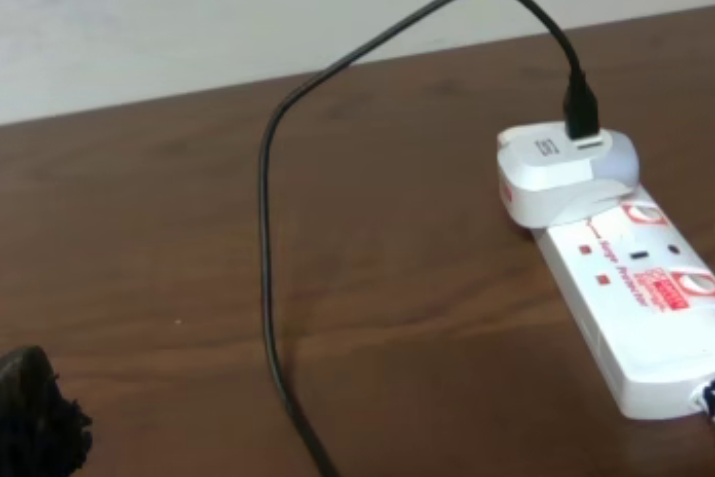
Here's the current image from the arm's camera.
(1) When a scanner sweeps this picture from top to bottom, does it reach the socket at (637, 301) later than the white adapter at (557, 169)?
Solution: Yes.
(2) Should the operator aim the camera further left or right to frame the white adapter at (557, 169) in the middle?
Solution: Right.
